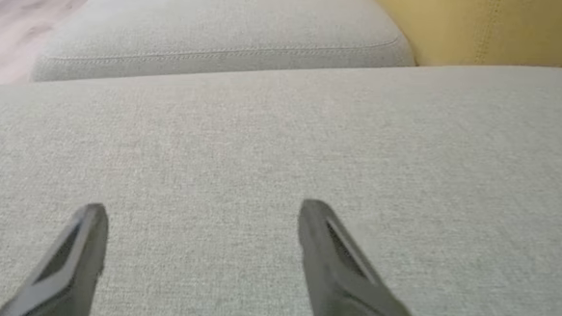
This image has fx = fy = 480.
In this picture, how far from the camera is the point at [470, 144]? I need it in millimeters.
333
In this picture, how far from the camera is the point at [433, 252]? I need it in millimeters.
242
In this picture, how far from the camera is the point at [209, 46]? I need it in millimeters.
655
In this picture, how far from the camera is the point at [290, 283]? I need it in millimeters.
218
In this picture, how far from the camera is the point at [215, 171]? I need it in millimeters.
287
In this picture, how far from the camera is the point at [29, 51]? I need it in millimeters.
1726
